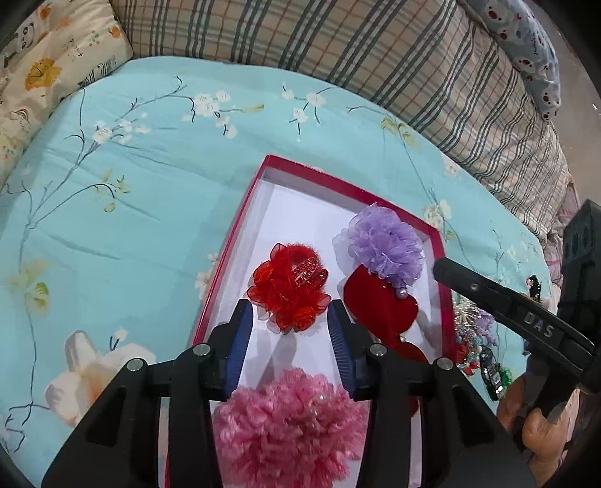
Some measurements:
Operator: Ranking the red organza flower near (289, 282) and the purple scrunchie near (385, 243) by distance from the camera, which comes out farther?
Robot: The purple scrunchie
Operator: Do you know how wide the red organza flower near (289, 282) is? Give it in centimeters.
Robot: Approximately 5.0 centimeters
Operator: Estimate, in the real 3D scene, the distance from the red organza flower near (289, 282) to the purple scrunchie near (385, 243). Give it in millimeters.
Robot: Approximately 95 millimeters
